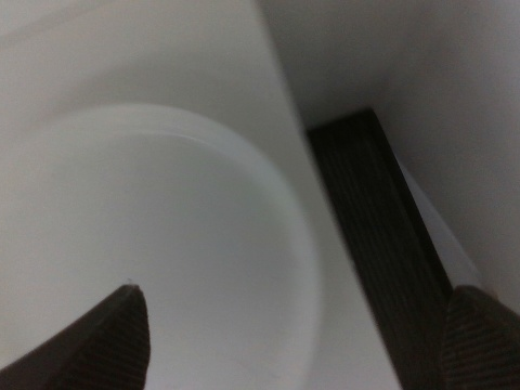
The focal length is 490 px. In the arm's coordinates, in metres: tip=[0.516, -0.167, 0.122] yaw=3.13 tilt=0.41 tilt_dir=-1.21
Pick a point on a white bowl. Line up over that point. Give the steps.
White bowl: at (117, 249)
Where the gripper would land: (322, 263)
Offset right in the picture ≈ -0.109 m
Offset up in the picture ≈ 0.006 m
Picture right, in the arm's axes = (cos(yaw), sin(yaw)) = (cos(3.13), sin(3.13)) = (-1.000, 0.012)
Picture up, in the arm's axes = (-sin(yaw), cos(yaw)) = (-0.012, -1.000)
Move = offset right × picture right + offset up × picture up = -0.109 × (-1.000, 0.012) + 0.006 × (-0.012, -1.000) = (0.109, -0.007) m
Goal = tip + move = (0.516, -0.167) + (0.109, -0.007) = (0.625, -0.174) m
Distance to move = √(0.109² + (-0.007)²) = 0.109 m
Lined up to begin with (within 0.02 m)? 0.109 ≥ 0.02, so no
